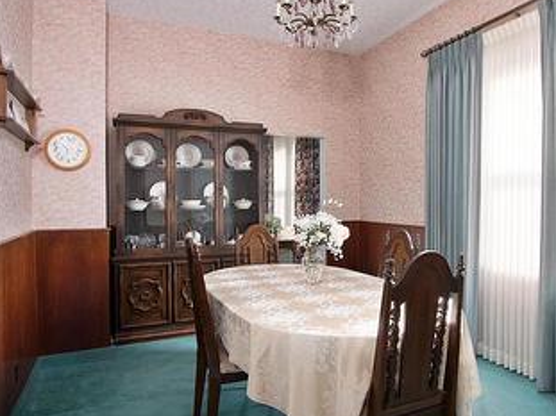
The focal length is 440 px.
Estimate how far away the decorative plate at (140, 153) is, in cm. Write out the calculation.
Edges: (124, 153), (156, 153)
Actual size ≈ 30.6 cm
Size in pixels = 156 - 124 = 32 px
Depth = focal length × actual size / size in pixels = 440 × 30.6 / 32 = 420.8 cm
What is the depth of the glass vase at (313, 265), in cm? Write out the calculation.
Edges: (314, 246), (313, 285)
Actual size ≈ 23.4 cm
Size in pixels = √((314 - 313)² + (285 - 246)²) = 39 px
Depth = focal length × actual size / size in pixels = 440 × 23.4 / 39 = 264.0 cm
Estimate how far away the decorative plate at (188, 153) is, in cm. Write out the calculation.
Edges: (175, 155), (202, 155)
Actual size ≈ 27.0 cm
Size in pixels = 202 - 175 = 27 px
Depth = focal length × actual size / size in pixels = 440 × 27.0 / 27 = 440.0 cm
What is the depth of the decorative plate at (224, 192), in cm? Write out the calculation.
Edges: (202, 194), (230, 194)
Actual size ≈ 29.0 cm
Size in pixels = 230 - 202 = 28 px
Depth = focal length × actual size / size in pixels = 440 × 29.0 / 28 = 455.7 cm
